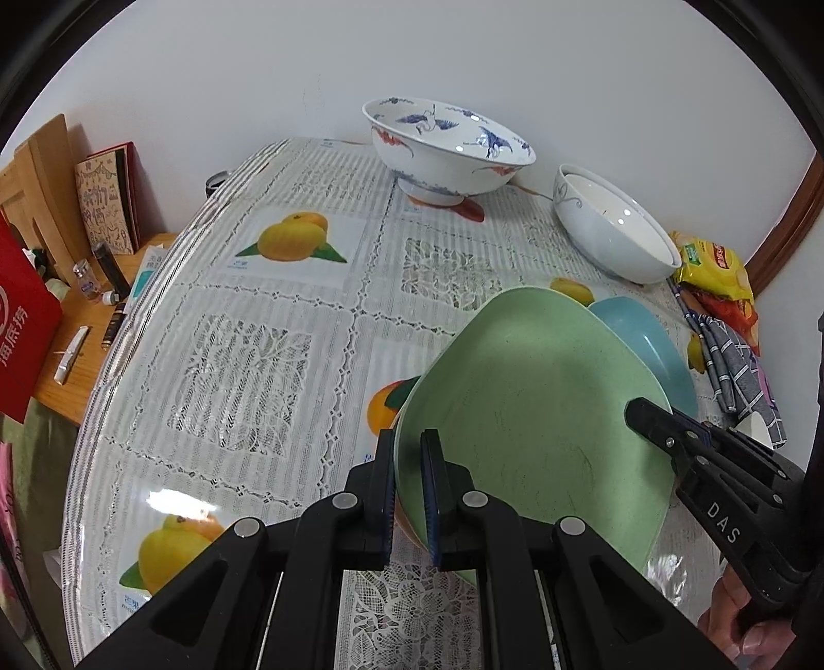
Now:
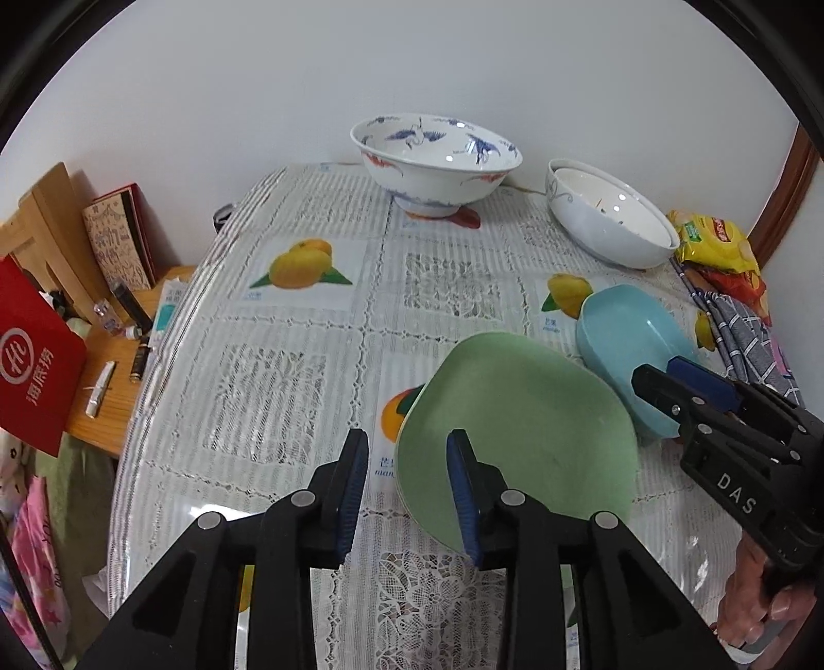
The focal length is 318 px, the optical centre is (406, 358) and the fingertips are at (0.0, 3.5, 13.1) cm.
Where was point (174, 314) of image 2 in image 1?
[152, 278]
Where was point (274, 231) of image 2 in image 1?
[268, 200]
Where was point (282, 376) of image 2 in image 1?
[261, 354]
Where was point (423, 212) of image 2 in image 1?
[427, 199]
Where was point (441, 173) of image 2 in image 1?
[453, 158]
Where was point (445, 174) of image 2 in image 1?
[458, 160]
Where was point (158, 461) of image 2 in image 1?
[118, 437]
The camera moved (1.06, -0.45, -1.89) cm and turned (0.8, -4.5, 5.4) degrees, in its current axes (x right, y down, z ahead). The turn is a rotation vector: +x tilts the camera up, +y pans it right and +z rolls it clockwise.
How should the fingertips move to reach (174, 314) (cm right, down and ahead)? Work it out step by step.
In image 1: (152, 278)
Lens distortion: too large to triangulate
Depth by eye ≈ 22.1 cm
Right of the camera ≈ -20.3 cm
Down from the camera ≈ -3.9 cm
Offset = (right, down, depth) - fingertips = (-20.3, -3.9, 22.1) - (0.0, 3.5, 13.1) = (-20.3, -7.4, 9.0) cm
Is that point where the fingertips would close? no
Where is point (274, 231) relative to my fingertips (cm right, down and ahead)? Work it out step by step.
In image 1: (268, 200)
Lens distortion: too large to triangulate
Depth by eye ≈ 28.2 cm
Right of the camera ≈ -13.4 cm
Down from the camera ≈ -12.9 cm
Offset = (right, down, depth) - fingertips = (-13.4, -12.9, 28.2) - (0.0, 3.5, 13.1) = (-13.4, -16.4, 15.1) cm
Is that point where the fingertips would close? no
